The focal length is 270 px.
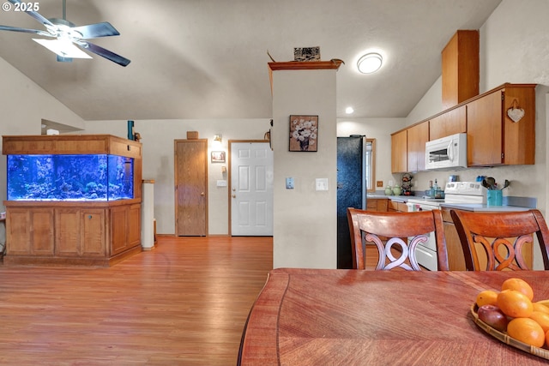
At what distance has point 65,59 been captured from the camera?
3.19 metres

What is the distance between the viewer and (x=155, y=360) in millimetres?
1746

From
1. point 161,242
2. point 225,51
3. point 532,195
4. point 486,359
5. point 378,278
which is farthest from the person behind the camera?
point 161,242

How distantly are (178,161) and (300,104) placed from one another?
149 inches

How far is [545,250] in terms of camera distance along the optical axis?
4.02 feet

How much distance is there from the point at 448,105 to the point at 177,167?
4794mm

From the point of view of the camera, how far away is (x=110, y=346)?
1.89m

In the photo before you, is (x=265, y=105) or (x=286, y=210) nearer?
(x=286, y=210)

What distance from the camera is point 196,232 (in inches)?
217

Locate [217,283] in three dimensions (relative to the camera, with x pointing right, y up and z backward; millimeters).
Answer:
(-642, -1129, -3055)

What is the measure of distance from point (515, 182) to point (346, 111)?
9.38ft

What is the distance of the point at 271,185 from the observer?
5492mm

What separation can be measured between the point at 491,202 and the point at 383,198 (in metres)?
1.82

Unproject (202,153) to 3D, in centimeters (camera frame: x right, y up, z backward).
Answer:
(-146, 61, -552)

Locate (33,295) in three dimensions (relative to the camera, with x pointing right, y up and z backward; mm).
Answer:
(-2426, -1129, -2729)

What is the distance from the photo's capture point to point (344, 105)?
5004mm

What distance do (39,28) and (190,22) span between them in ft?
6.87

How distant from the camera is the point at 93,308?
2.46 metres

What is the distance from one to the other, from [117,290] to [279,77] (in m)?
2.72

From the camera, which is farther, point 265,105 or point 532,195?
point 265,105

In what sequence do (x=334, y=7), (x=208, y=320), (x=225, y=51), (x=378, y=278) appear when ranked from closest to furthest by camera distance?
(x=378, y=278) < (x=208, y=320) < (x=334, y=7) < (x=225, y=51)

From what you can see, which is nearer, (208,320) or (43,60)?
(208,320)

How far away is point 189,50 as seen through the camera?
13.1 ft
